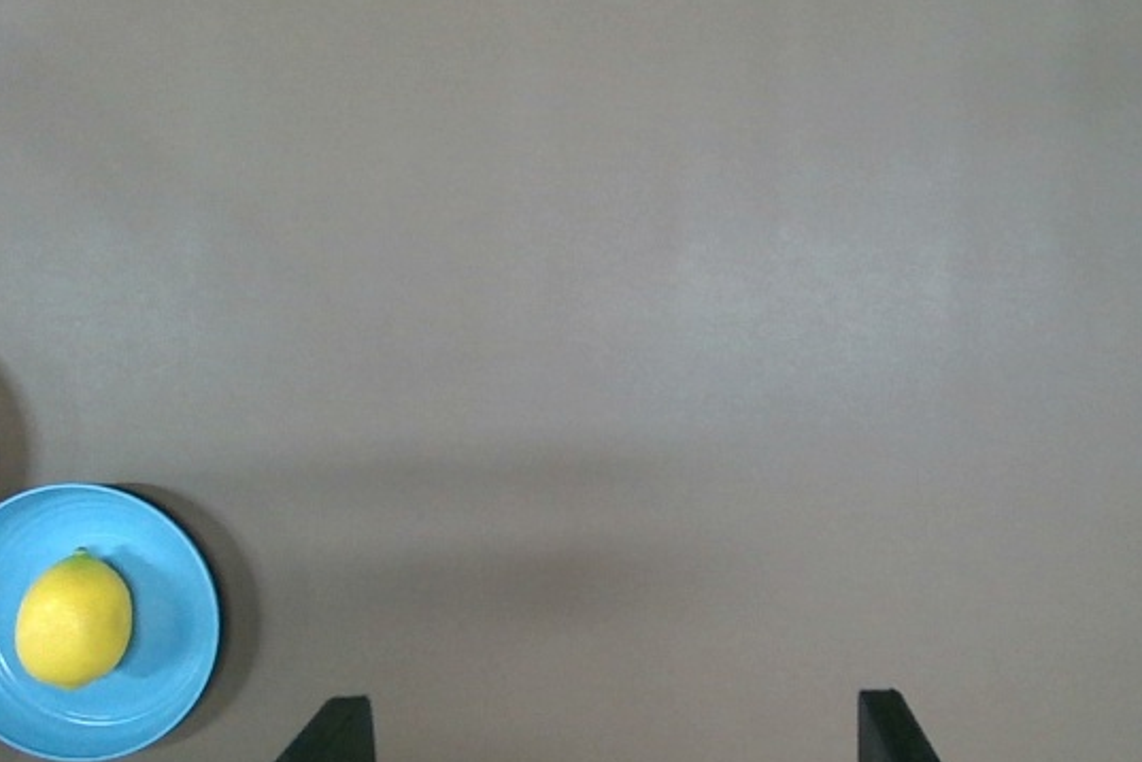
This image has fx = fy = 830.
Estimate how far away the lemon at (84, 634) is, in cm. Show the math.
Real size ≈ 7.5 cm
Opposite edges: (33, 583), (114, 665)
Apparent size = √((114 - 33)² + (665 - 583)²) = 115 px
Distance = focal length × real size / apparent size = 830 × 7.5 / 115 = 54.1 cm
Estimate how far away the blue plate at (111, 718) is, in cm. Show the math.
Real size ≈ 19.4 cm
Opposite edges: (103, 486), (103, 758)
Apparent size = 758 - 486 = 272 px
Distance = focal length × real size / apparent size = 830 × 19.4 / 272 = 59.2 cm
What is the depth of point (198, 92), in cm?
58.5
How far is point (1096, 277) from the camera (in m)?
0.589
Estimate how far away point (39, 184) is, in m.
0.588
